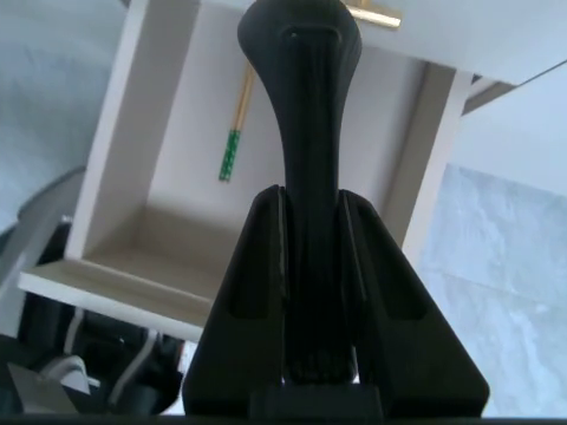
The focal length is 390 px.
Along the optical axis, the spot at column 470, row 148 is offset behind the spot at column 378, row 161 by 13.0 centimetres.
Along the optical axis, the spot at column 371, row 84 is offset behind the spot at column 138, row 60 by 14.4 centimetres.
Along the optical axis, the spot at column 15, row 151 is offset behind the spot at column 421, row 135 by 51.3 centimetres.
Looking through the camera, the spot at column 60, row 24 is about 54.4 centimetres away.
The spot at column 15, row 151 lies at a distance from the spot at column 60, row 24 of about 60.3 centimetres.
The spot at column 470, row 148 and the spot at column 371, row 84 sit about 25.7 centimetres from each other.
